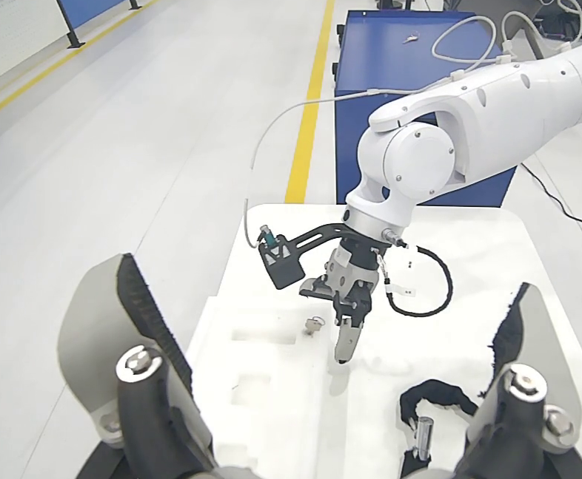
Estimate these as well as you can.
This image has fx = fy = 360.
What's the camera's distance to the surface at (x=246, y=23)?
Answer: 153.7 inches
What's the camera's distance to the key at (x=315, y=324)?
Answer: 20.9 inches
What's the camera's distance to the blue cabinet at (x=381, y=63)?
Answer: 32.5 inches
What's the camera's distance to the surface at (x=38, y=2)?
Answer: 135.0 inches
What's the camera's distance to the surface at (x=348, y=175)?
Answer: 32.3 inches
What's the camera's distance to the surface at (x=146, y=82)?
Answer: 118.5 inches
